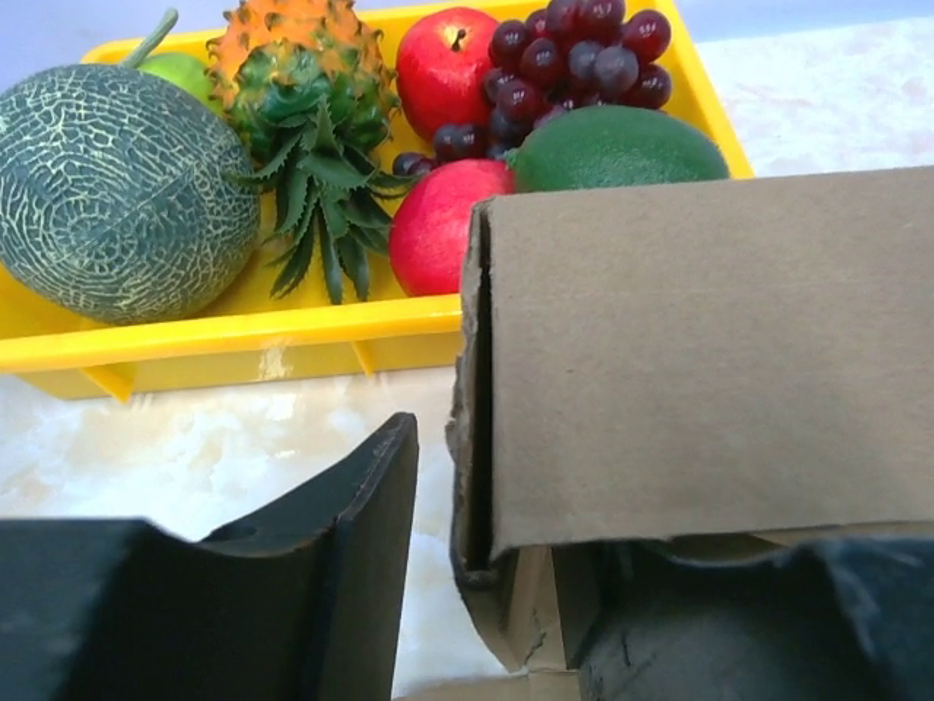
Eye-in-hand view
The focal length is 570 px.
**Question:** If the red apple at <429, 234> were packed so it is in the same image column as the green fruit at <607, 145>, would that mean pushing it right? Format: JSON
**Answer:** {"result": "yes"}

**Question:** Which piece, left or right, would the green fruit at <607, 145> land in if the picture were sliced top to bottom at a point between the red apple and the green fruit at <607, 145>? Format: JSON
**Answer:** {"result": "right"}

**Question:** Would the NumPy slice img[:, :img.shape[1] // 2] include the part of the cardboard box at <698, 361>? Format: JSON
**Answer:** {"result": "no"}

